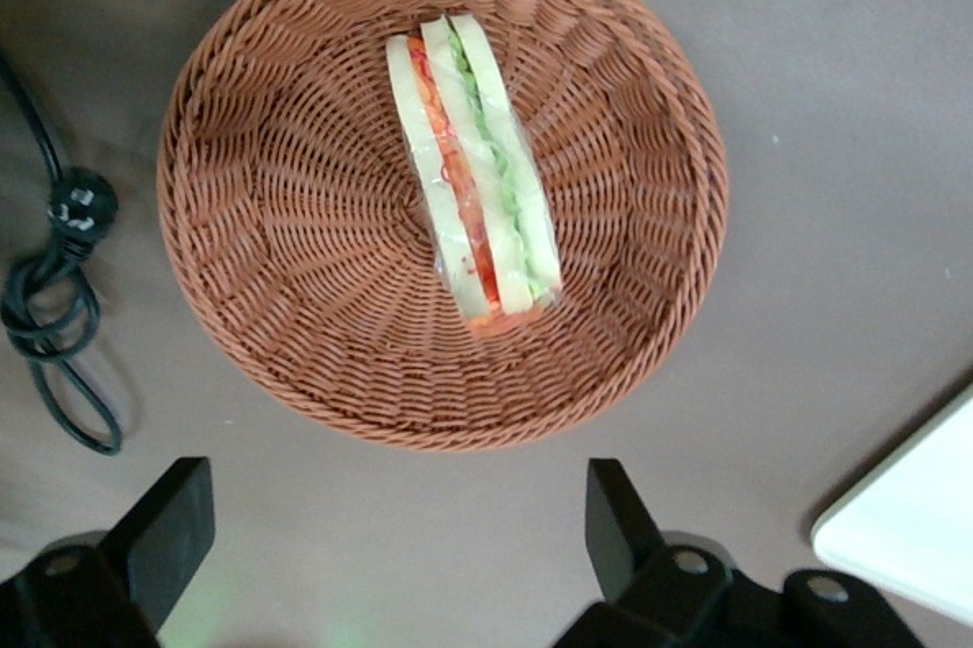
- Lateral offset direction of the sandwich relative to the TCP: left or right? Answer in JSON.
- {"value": "right"}
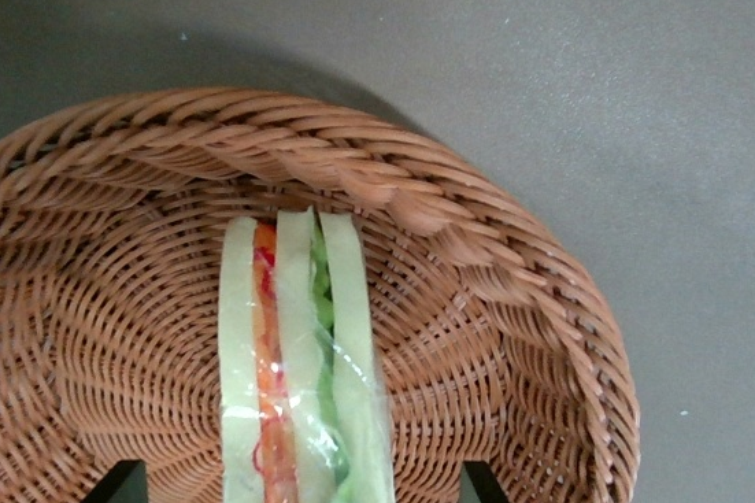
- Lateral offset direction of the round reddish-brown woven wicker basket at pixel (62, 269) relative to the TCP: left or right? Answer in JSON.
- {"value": "left"}
